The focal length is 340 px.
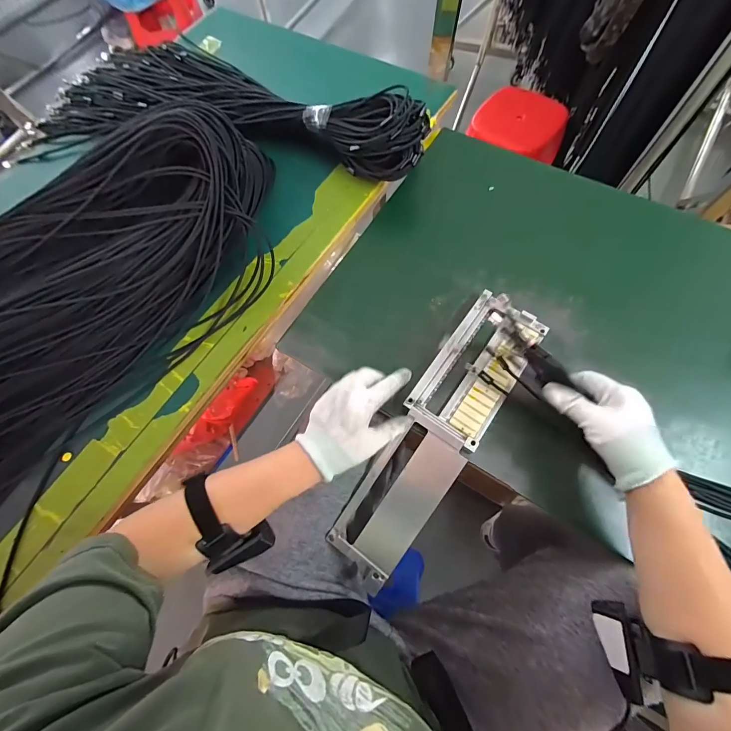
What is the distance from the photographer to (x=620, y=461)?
0.326 m

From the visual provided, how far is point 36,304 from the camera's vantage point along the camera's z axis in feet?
1.383

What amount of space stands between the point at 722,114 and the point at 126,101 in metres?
1.751

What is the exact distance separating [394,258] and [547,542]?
52.7 cm

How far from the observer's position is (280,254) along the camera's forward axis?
511 mm

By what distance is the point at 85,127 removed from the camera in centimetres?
62.8

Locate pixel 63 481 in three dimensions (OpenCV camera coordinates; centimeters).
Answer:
(-36.1, 13.8, 40.7)

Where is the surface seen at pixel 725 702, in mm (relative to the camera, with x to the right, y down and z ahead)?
(264, 247, 249)

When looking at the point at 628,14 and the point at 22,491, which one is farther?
the point at 628,14

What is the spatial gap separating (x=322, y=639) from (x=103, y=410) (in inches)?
14.81

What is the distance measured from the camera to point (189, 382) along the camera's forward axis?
44.9cm

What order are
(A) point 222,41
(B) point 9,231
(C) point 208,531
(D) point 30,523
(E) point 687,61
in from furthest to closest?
(A) point 222,41, (E) point 687,61, (B) point 9,231, (D) point 30,523, (C) point 208,531

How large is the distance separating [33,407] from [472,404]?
54.3cm

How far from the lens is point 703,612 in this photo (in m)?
0.275

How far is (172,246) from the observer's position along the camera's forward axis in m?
0.448

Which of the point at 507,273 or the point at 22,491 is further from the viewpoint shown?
the point at 507,273

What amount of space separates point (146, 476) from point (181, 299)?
229mm

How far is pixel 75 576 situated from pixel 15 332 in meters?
0.315

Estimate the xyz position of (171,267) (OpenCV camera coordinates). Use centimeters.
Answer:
(-25.7, -13.1, 45.2)

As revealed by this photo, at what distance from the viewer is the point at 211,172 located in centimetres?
41.7

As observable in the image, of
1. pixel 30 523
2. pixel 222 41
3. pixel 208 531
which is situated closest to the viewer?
pixel 208 531

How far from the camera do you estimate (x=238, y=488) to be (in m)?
0.357

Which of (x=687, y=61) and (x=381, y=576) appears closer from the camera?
(x=381, y=576)
